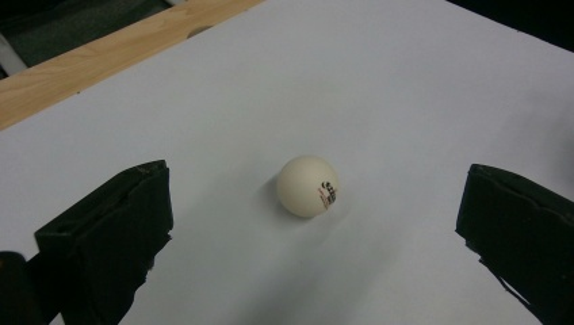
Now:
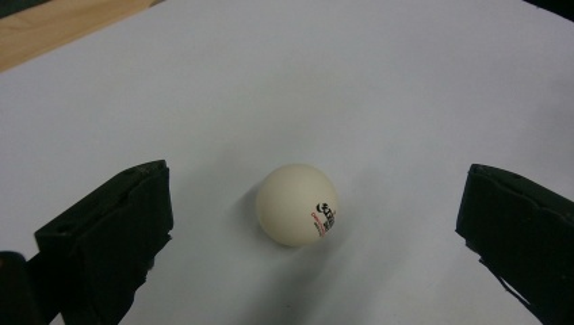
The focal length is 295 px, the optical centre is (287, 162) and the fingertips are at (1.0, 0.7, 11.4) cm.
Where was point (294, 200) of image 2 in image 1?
[304, 179]
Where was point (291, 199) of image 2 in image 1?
[302, 179]
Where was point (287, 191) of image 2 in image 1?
[298, 173]
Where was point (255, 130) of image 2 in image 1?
[274, 134]
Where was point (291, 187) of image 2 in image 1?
[302, 170]
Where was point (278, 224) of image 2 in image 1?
[293, 198]
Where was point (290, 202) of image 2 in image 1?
[301, 181]
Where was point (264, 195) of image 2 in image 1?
[282, 180]
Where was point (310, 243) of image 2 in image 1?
[317, 213]
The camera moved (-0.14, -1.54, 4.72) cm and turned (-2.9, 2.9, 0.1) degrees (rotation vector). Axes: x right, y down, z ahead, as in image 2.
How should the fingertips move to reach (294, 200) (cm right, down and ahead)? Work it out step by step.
Match in image 1: (304, 179)
Lens distortion: small
Without the rotation = (304, 179) rotated by (2.9, -2.9, -0.1) degrees = (289, 164)
Disparity in y = 164 − 200 = -36 px
Pixels from centre = 164 − 162 = 2 px
Depth = (focal length × move down − pixels from centre × move ahead) / disparity = (295 × (-1.54) − 2 × 4.72) / (-36) = (-454.3 − 9.44) / (-36) = -463.74 / (-36) = 12.9 cm
Right of the camera = (x − centre x) × depth / focal length = (294 − 287) × 12.9 / 295 = 0.3 cm
Down from the camera = (y − centre y) × depth / focal length = (200 − 162) × 12.9 / 295 = 1.7 cm
From the fingertips = (right, down, depth) − fingertips = (0.3, 1.7, 12.9) − (1.0, 0.7, 11.4) = (-0.7, 1.0, 1.5) cm
Would the fingertips close on that exact spot? maybe
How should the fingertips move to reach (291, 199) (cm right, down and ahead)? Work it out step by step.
Match in image 1: (302, 179)
Lens distortion: small
Without the rotation = (302, 179) rotated by (2.9, -2.9, -0.1) degrees = (287, 164)
Disparity in y = 164 − 199 = -35 px
Pixels from centre = 164 − 162 = 2 px
Depth = (focal length × move down − pixels from centre × move ahead) / disparity = (295 × (-1.54) − 2 × 4.72) / (-35) = (-454.3 − 9.44) / (-35) = -463.74 / (-35) = 13.2 cm
Right of the camera = (x − centre x) × depth / focal length = (291 − 287) × 13.2 / 295 = 0.2 cm
Down from the camera = (y − centre y) × depth / focal length = (199 − 162) × 13.2 / 295 = 1.7 cm
From the fingertips = (right, down, depth) − fingertips = (0.2, 1.7, 13.2) − (1.0, 0.7, 11.4) = (-0.8, 1.0, 1.8) cm
Would the fingertips close on that exact spot? maybe
